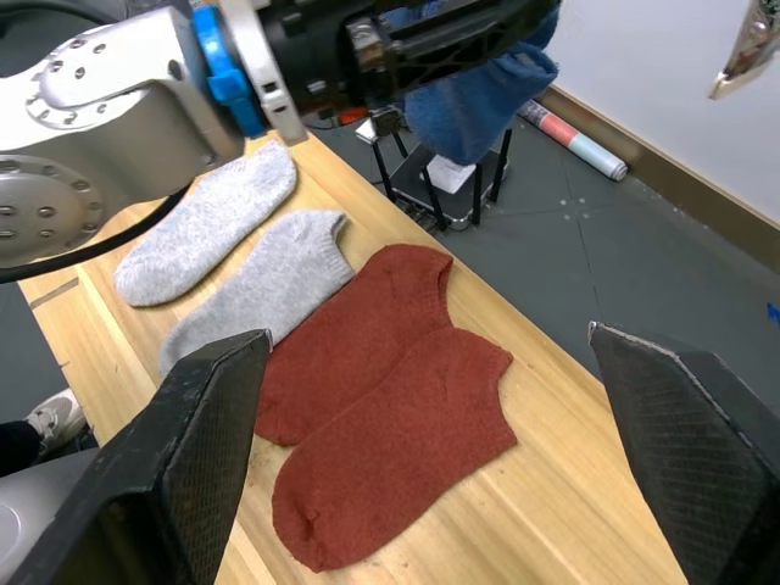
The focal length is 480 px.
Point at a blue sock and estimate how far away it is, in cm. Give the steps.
Pixel: (458, 115)
Opposite edges: (421, 140), (554, 64)
Size in the image = √((554 - 421)² + (140 - 64)²) = 153 px
True size ≈ 7.7 cm
Depth = focal length · true size / size in the image = 480 · 7.7 / 153 = 24.2 cm
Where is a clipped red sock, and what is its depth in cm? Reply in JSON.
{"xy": [336, 356], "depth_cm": 34.2}
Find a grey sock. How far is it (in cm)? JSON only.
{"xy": [296, 267], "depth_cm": 38.0}
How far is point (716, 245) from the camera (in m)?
1.046
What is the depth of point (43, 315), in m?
0.398
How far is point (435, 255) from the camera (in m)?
0.369
